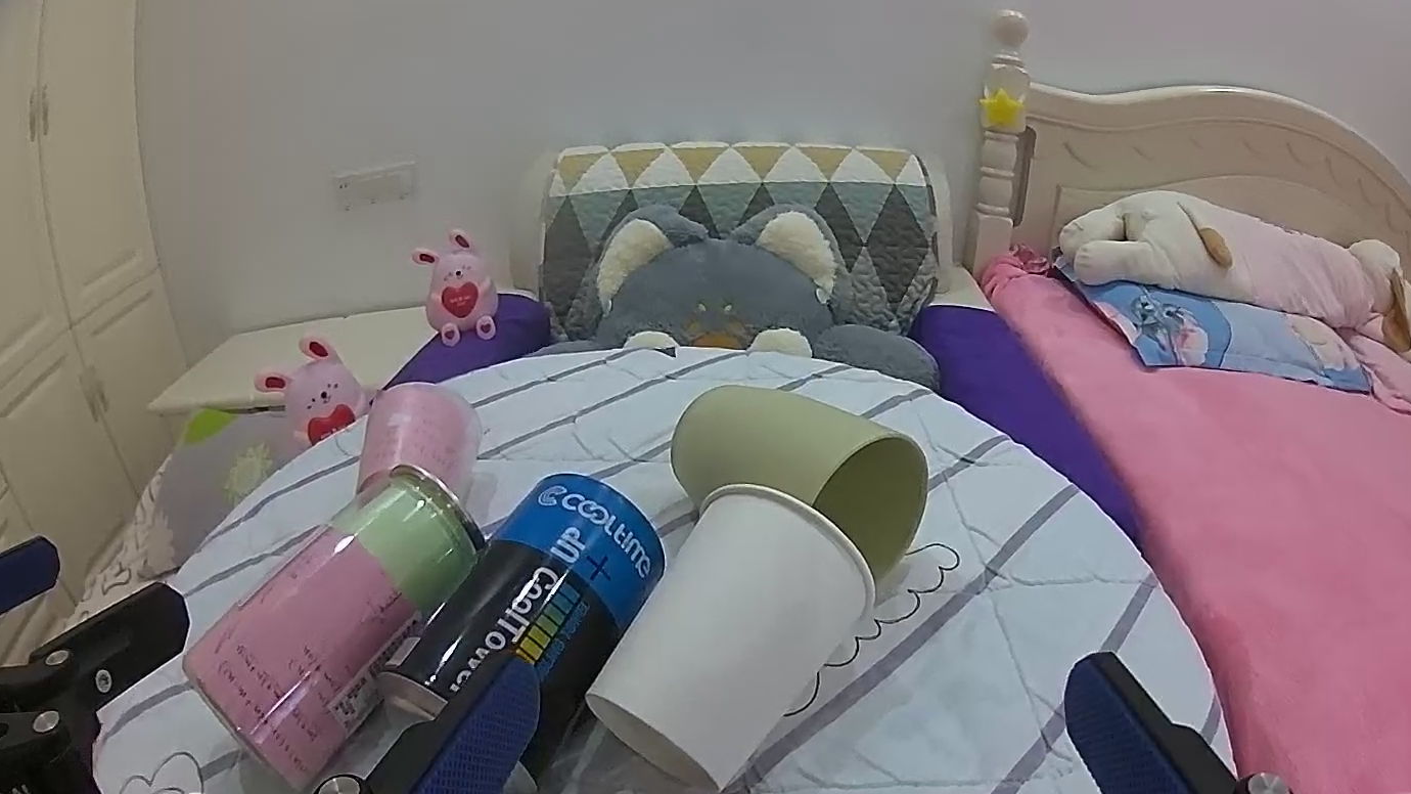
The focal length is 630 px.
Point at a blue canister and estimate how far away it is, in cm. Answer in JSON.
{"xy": [552, 593], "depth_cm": 19.1}
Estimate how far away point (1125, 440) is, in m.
0.67
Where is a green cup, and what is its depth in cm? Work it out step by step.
Pixel: (881, 478)
Edge pixels: (679, 421), (920, 520)
Size in the image = √((920 − 679)² + (520 − 421)²) = 261 px
Real size ≈ 11.7 cm
Depth = focal length × real size / size in the image = 630 × 11.7 / 261 = 28.2 cm
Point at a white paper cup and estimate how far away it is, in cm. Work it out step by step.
Pixel: (762, 593)
Edge pixels: (658, 586), (807, 685)
Size in the image = √((807 − 658)² + (685 − 586)²) = 179 px
Real size ≈ 5.8 cm
Depth = focal length × real size / size in the image = 630 × 5.8 / 179 = 20.4 cm
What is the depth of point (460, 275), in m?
0.79
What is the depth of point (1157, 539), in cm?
56.5
